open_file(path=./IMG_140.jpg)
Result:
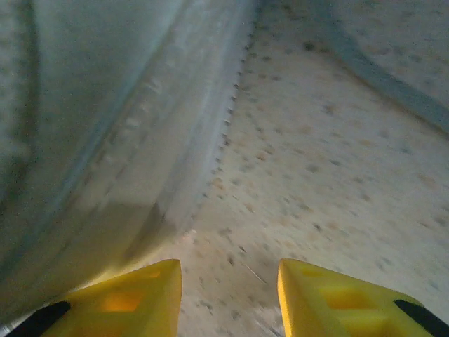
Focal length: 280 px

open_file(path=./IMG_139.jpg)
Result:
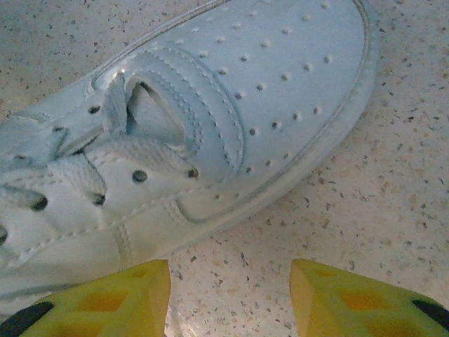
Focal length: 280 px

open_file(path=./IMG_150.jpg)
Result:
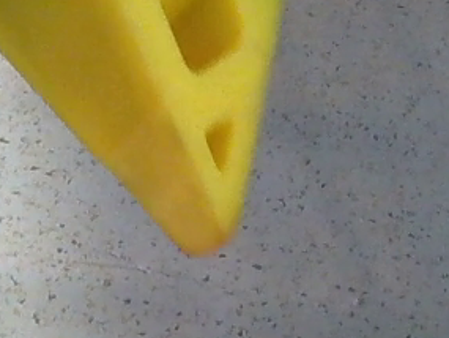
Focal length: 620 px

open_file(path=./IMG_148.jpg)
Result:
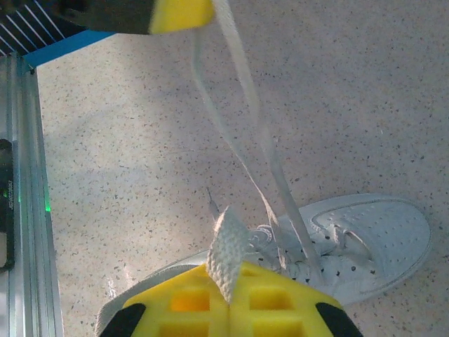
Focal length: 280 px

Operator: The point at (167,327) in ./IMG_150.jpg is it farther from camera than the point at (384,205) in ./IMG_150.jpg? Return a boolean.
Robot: false
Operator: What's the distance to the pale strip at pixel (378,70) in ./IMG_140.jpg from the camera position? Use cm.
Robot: 9.6 cm
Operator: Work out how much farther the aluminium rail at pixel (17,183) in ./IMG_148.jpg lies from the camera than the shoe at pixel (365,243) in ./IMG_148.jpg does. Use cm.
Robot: 16.6 cm
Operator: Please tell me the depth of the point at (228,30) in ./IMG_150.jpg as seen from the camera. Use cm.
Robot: 8.3 cm
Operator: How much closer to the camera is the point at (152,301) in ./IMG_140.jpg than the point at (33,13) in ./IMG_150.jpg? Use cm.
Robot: 2.5 cm
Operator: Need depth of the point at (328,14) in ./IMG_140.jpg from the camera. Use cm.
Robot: 9.9 cm
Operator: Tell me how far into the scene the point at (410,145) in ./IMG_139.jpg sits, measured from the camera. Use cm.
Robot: 12.7 cm
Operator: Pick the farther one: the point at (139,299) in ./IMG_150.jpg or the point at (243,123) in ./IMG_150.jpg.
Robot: the point at (139,299) in ./IMG_150.jpg
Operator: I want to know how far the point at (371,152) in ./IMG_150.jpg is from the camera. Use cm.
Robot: 36.2 cm
